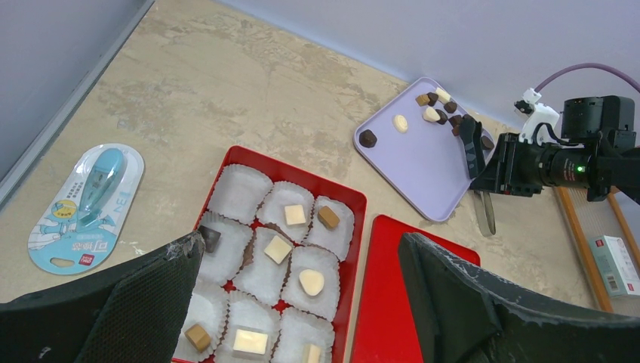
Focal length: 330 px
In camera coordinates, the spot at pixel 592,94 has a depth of 0.69 meters.
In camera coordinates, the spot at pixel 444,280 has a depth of 0.11 meters.
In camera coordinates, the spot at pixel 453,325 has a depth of 0.10 meters.
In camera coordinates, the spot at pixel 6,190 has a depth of 0.36 meters.
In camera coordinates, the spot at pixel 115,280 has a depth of 0.09 meters.
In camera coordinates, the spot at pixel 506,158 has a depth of 0.52 meters.
